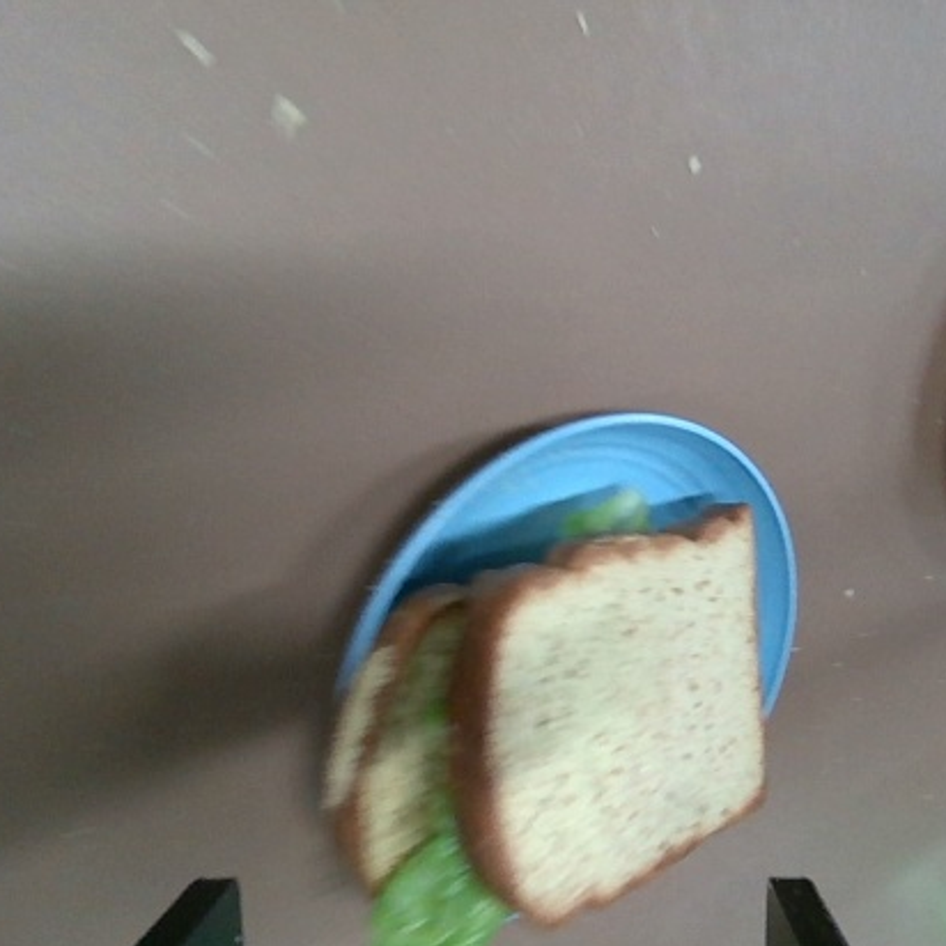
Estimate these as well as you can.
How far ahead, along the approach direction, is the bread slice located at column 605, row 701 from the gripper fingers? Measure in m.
To be level with the bread slice located at column 605, row 701, the gripper must still advance 0.114 m.
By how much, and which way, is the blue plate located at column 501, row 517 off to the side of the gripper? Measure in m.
For the fingers to line up with the blue plate, the hand should shift 0.011 m left.
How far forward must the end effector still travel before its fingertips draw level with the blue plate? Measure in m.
The blue plate lies ahead of the gripper tips, along the gripper axis, by 0.145 m.
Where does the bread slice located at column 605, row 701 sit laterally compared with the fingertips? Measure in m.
Compared with the fingertips, the bread slice located at column 605, row 701 sits off to the side by 0.023 m right.
